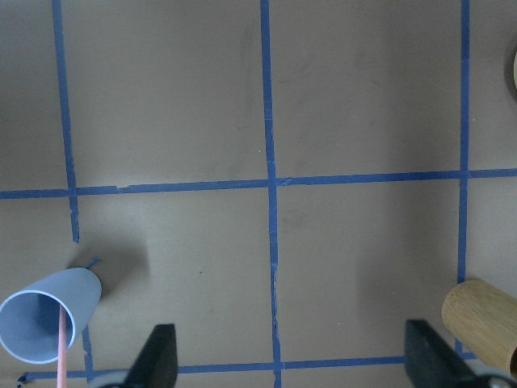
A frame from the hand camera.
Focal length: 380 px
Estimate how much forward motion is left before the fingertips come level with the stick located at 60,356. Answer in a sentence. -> The axial distance from the jaws to the stick located at 60,356 is 0.192 meters.
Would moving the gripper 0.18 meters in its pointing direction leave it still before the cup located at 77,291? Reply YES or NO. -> YES
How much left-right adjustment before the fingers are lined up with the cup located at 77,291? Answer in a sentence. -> The off-center distance of the cup located at 77,291 from the gripper centerline is 0.212 meters to the left.
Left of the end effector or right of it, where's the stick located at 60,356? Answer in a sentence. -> The side of the gripper that the stick located at 60,356 is on is the left.
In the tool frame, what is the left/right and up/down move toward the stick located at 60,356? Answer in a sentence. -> In the gripper frame, pointing the fingers straight at the stick located at 60,356 calls for a shift of 0.208 meters to the left and 0.123 meters down.
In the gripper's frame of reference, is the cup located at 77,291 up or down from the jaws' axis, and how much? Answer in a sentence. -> In the gripper's frame, the vertical correction needed to align with the cup located at 77,291 is 0.076 meters down.
